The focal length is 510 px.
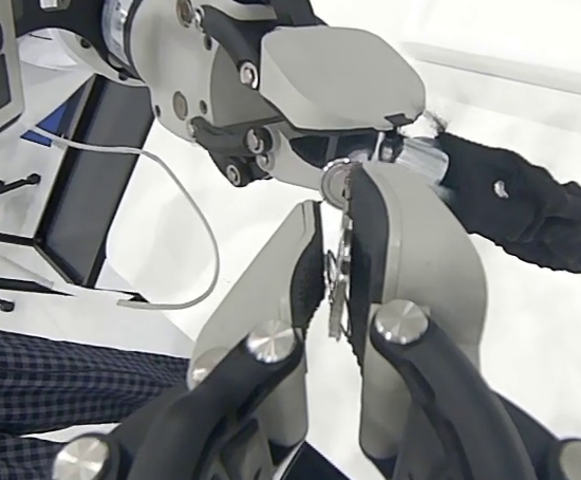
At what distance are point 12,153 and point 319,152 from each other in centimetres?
296.2

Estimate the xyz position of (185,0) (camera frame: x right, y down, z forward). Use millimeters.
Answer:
(-42, -92, 196)

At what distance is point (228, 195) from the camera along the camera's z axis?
2.270ft

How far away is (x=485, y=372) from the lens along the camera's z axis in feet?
1.421

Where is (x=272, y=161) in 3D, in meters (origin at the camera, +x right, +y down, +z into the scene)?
(-0.008, -0.030, 0.195)

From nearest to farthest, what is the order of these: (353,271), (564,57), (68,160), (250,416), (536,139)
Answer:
(250,416)
(353,271)
(564,57)
(536,139)
(68,160)

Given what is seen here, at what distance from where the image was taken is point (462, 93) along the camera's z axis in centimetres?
49.0

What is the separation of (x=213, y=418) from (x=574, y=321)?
0.396m

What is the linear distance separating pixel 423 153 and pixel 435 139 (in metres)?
0.012

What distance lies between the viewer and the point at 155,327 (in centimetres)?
175.7

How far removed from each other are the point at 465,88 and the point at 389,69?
0.361 m

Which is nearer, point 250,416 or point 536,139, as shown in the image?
point 250,416

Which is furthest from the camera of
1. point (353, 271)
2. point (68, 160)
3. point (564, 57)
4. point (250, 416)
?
point (68, 160)

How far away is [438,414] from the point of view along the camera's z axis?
0.238ft

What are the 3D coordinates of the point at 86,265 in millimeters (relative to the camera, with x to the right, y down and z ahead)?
(-490, 61, 1272)

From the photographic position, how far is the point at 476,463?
6.6cm

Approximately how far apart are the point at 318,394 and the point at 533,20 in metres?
0.422

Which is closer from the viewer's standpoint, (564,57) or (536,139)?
(564,57)

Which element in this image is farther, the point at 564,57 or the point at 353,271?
the point at 564,57

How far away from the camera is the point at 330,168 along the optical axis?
16.8cm

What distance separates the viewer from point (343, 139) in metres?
0.166

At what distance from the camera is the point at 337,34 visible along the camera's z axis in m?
0.172

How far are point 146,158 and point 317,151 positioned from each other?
70.3cm
